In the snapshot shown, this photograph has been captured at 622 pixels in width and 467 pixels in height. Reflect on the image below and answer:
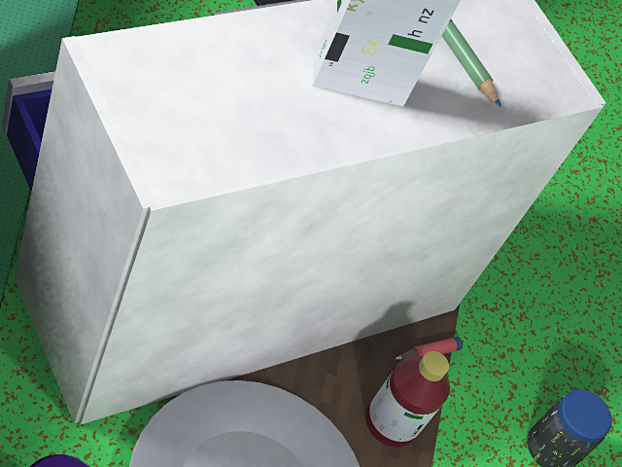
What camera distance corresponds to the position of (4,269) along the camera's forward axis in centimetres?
253.6

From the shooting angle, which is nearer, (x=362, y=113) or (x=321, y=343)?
(x=362, y=113)

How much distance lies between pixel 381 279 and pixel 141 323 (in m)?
0.30

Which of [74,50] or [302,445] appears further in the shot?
[302,445]

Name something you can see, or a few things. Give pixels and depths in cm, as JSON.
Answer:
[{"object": "marker", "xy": [436, 345], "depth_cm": 155.2}, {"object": "bottle", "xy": [408, 399], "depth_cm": 139.6}]

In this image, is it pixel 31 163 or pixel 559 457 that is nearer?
pixel 31 163

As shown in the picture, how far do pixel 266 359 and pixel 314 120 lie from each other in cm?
38.5

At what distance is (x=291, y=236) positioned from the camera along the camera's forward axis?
1224mm

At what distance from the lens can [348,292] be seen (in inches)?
55.32

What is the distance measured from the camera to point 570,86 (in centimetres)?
130.2

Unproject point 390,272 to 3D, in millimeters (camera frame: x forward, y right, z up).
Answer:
(1413, 87, -43)

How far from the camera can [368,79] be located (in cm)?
118.6

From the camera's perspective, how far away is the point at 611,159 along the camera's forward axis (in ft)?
6.09

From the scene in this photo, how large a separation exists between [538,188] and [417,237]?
0.496 feet

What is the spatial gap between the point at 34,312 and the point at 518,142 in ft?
1.84

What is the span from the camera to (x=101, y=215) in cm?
115.3

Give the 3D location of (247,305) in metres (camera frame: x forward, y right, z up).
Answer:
(1.313, -0.065, -0.074)

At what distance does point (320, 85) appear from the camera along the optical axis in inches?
47.04
